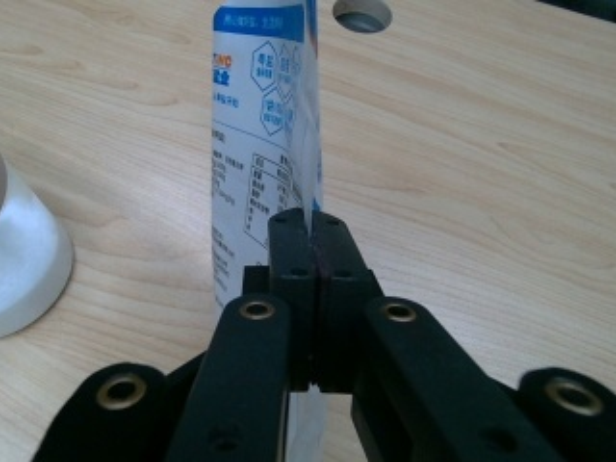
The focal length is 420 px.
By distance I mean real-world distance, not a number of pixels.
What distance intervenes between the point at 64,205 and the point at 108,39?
5.80 inches

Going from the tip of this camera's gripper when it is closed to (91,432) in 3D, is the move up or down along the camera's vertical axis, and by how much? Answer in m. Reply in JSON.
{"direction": "down", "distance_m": 0.018}

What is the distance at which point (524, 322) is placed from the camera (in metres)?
0.246

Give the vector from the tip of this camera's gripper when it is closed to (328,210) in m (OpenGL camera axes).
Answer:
(0.014, 0.019, -0.151)

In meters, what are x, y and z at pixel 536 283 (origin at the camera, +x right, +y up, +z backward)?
(0.133, -0.031, -0.258)

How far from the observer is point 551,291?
0.843 ft

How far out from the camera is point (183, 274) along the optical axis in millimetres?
233

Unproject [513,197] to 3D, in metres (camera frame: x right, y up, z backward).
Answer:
(0.132, 0.022, -0.284)

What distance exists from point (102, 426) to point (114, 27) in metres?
0.346

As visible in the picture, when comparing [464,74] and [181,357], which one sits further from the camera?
[464,74]

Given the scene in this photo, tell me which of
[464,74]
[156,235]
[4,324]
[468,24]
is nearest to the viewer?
[4,324]

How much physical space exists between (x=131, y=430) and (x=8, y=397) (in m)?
0.200

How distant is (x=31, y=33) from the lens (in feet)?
0.992

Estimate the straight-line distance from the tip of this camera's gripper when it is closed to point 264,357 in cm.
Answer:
5.3

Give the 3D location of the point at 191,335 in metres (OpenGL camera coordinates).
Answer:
(-0.063, -0.056, -0.219)

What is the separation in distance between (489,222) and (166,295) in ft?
0.661

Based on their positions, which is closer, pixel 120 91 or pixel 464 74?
pixel 120 91

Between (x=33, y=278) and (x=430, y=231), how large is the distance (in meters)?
0.222

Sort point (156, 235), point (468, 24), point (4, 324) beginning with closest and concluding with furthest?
point (4, 324)
point (156, 235)
point (468, 24)

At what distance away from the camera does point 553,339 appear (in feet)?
0.798

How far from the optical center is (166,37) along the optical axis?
0.315 metres

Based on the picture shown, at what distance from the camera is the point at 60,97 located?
0.914ft

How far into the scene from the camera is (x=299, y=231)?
103 millimetres

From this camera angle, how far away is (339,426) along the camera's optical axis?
0.684 ft

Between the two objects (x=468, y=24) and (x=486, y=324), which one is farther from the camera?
(x=468, y=24)

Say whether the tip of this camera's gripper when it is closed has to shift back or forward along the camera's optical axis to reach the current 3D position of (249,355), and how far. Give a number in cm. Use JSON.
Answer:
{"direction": "back", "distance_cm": 5.1}

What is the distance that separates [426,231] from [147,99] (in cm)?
20.9
